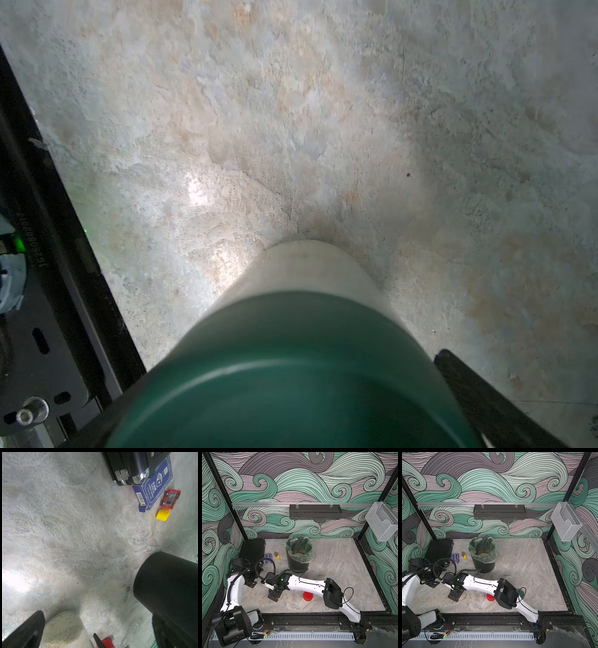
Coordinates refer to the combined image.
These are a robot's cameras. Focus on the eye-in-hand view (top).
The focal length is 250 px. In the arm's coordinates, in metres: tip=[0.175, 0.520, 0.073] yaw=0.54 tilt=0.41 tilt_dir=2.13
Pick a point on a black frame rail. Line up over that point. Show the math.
Black frame rail: at (31, 247)
Spot straight below the gripper: (305, 300)
Error right in the picture: about -0.163 m
Error up in the picture: about 0.033 m
Picture right, in the arm's axes = (cos(yaw), sin(yaw)) = (cos(0.54), sin(0.54)) = (0.858, 0.514)
Picture up, in the arm's axes = (-sin(yaw), cos(yaw)) = (-0.514, 0.858)
Move = error right * picture right + error up * picture up = -0.163 * (0.858, 0.514) + 0.033 * (-0.514, 0.858) = (-0.157, -0.055) m
Goal = tip + move = (0.175, 0.520) + (-0.157, -0.055) = (0.018, 0.465) m
Length of the move = sqrt((-0.157)^2 + (-0.055)^2) = 0.166 m
Lined up before the move (within 0.02 m)? 0.166 >= 0.02, so no
